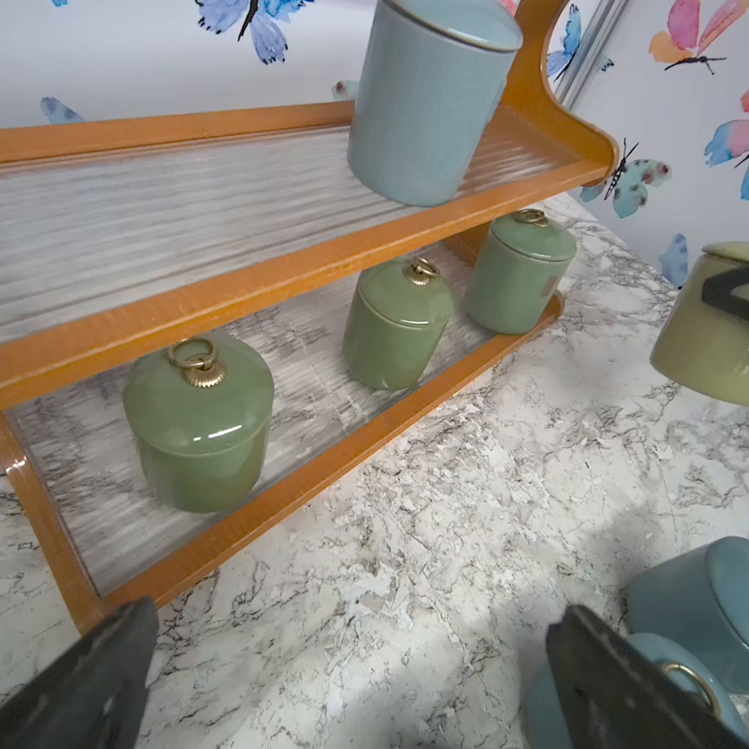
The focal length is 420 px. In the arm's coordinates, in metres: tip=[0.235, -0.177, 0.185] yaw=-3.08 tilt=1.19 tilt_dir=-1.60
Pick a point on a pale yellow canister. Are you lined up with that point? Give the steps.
Pale yellow canister: at (723, 337)
Spot straight below the gripper: (275, 705)
Error right in the picture ≈ 0.262 m
Error up in the picture ≈ 0.178 m
Picture right, in the arm's axes = (cos(yaw), sin(yaw)) = (cos(-3.08), sin(-3.08)) = (-0.998, -0.062)
Picture up, in the arm's axes = (-sin(yaw), cos(yaw)) = (0.062, -0.998)
Move = error right * picture right + error up * picture up = 0.262 * (-0.998, -0.062) + 0.178 * (0.062, -0.998) = (-0.250, -0.194) m
Goal = tip + move = (0.235, -0.177) + (-0.250, -0.194) = (-0.015, -0.371) m
Length of the move = sqrt((-0.250)^2 + (-0.194)^2) = 0.316 m
Lined up (within 0.02 m)? 0.316 >= 0.02, so no
